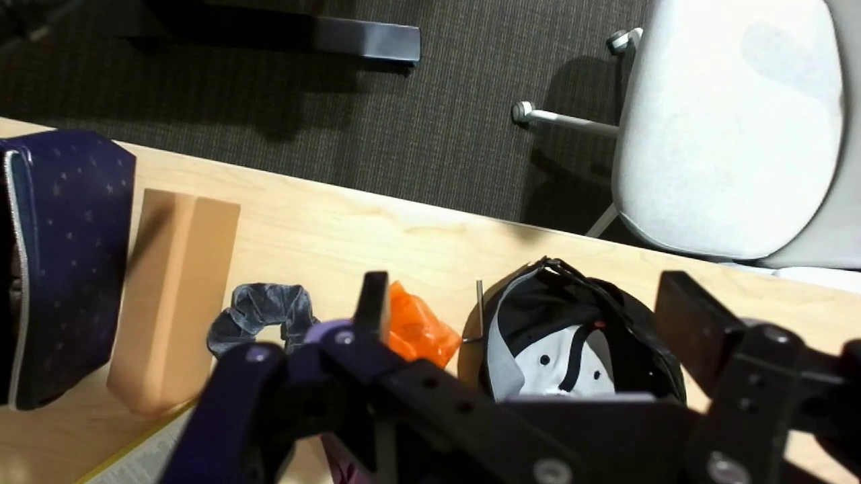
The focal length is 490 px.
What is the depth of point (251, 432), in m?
0.09
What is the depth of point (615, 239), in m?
1.34
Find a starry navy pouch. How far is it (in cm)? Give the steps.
Pixel: (67, 167)
Edges: (67, 130), (67, 389)
Size in the image = 389 - 130 = 259 px
True size: about 18.1 cm
Depth = focal length * true size / size in the image = 490 * 18.1 / 259 = 34.2 cm
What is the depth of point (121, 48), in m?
1.08
